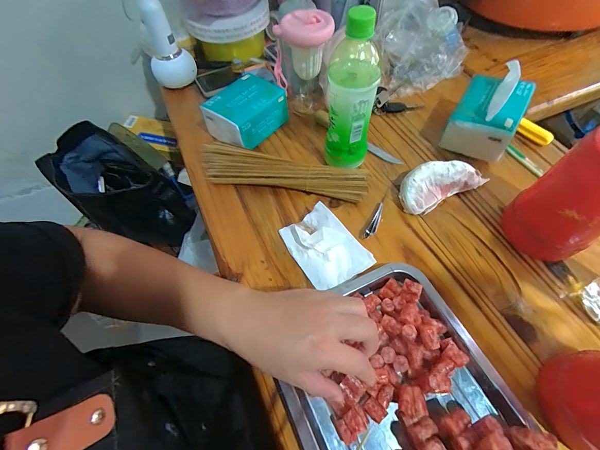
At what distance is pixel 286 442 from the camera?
285 mm

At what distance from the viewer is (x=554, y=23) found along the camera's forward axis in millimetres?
631

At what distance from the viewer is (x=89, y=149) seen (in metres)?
0.737

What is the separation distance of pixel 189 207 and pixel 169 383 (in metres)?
0.465

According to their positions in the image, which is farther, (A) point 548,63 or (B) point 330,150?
(A) point 548,63

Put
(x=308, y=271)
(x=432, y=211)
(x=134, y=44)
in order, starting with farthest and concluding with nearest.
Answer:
(x=134, y=44), (x=432, y=211), (x=308, y=271)

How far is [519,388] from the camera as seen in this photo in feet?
0.987

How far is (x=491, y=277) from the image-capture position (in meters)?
0.368

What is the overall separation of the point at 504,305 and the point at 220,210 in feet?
1.314

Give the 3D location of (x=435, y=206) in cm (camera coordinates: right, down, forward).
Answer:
(19.9, -2.8, 42.2)

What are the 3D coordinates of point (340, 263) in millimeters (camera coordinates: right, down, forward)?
(53, 51, 380)

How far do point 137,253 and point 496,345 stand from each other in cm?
40.5

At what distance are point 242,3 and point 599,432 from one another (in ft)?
2.533

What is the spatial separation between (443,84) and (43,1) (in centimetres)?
85.7

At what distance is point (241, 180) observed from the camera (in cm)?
45.2

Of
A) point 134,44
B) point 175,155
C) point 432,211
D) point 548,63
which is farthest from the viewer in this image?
point 175,155

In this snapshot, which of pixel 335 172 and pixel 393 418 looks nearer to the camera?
pixel 393 418

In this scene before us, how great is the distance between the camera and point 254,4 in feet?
1.931

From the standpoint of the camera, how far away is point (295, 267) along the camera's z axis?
376 mm

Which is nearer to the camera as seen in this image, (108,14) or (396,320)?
(396,320)

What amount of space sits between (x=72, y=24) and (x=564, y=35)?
1.113 metres

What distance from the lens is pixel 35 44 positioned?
27.62 inches

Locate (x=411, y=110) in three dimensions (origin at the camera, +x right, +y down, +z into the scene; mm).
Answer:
(209, -216, 541)
